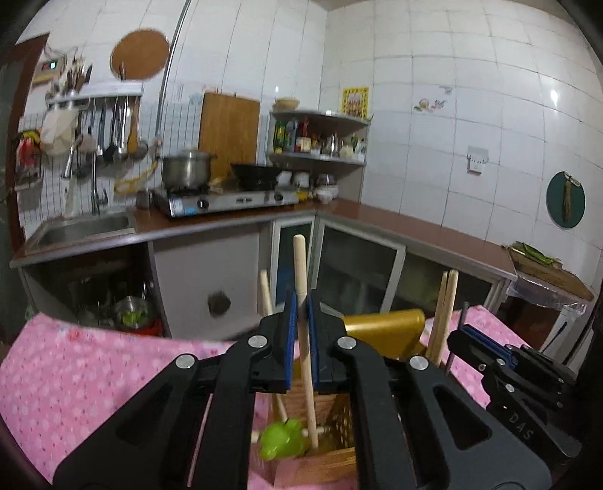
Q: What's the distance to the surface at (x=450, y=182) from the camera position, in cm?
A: 126.5
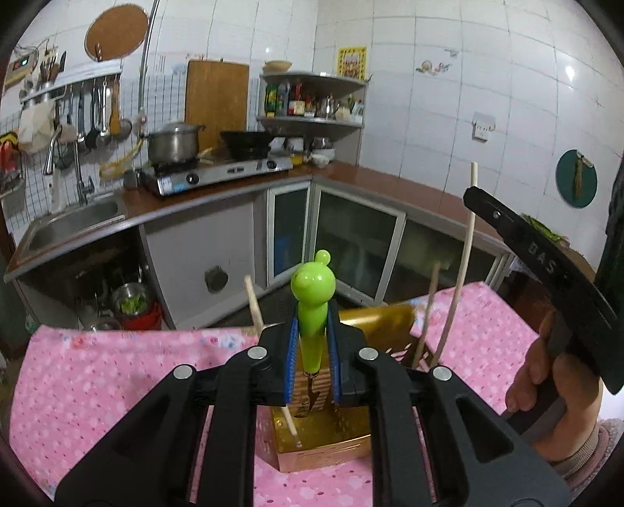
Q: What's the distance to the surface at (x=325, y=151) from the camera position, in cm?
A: 166.2
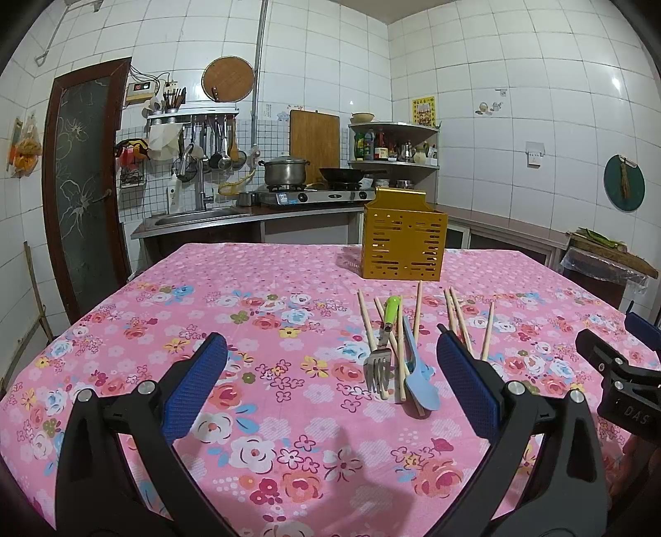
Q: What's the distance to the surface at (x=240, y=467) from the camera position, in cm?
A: 12.9
